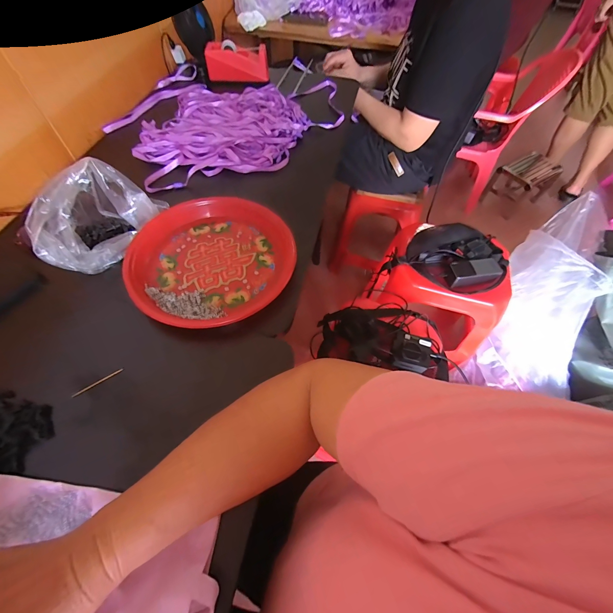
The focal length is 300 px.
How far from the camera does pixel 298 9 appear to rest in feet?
3.507

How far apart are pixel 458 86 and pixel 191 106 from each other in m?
0.654

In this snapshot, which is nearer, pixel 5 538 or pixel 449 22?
pixel 5 538

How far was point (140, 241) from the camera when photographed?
431 millimetres

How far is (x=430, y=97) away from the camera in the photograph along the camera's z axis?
0.774 meters

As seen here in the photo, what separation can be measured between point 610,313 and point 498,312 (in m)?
0.342

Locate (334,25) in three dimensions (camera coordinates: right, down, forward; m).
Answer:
(0.098, -0.990, 1.044)

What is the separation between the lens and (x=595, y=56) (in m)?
1.270

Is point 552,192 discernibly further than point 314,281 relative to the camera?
Yes

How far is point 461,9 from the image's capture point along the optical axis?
0.659m

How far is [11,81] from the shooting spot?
48.6 cm

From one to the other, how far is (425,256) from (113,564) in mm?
822

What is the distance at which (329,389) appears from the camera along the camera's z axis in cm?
28.7

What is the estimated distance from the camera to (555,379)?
922 mm

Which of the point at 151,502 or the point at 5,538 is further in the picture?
the point at 5,538

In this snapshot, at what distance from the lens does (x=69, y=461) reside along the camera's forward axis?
314 millimetres

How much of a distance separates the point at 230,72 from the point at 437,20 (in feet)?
1.626

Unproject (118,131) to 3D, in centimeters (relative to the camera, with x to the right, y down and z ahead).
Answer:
(-41.3, -38.5, 65.1)

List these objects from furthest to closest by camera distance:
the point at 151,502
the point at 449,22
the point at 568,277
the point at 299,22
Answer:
the point at 299,22 → the point at 568,277 → the point at 449,22 → the point at 151,502

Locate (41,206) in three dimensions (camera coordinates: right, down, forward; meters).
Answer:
(-0.337, -0.127, 0.377)

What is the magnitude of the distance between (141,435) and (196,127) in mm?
589

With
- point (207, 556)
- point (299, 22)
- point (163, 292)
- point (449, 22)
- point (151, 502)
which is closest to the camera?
point (151, 502)

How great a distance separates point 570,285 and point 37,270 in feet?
3.959
